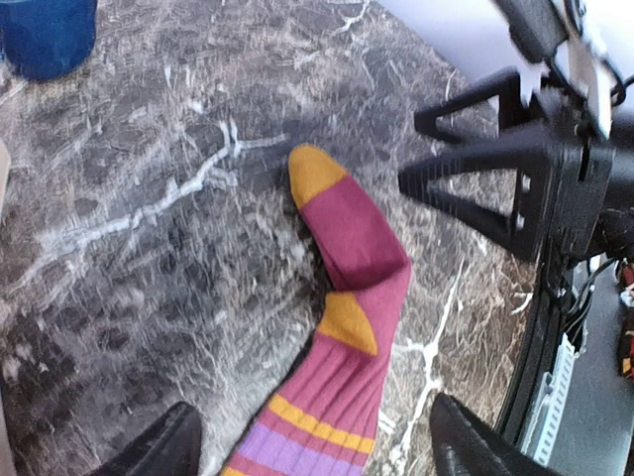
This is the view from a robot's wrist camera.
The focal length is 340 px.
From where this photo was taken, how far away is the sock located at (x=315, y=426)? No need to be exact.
about 190 mm
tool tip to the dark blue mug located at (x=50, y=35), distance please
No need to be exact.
about 271 mm
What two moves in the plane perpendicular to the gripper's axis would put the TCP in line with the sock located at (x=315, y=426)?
right by 2 mm / down by 99 mm
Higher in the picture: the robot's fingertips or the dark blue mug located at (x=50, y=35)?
the dark blue mug located at (x=50, y=35)
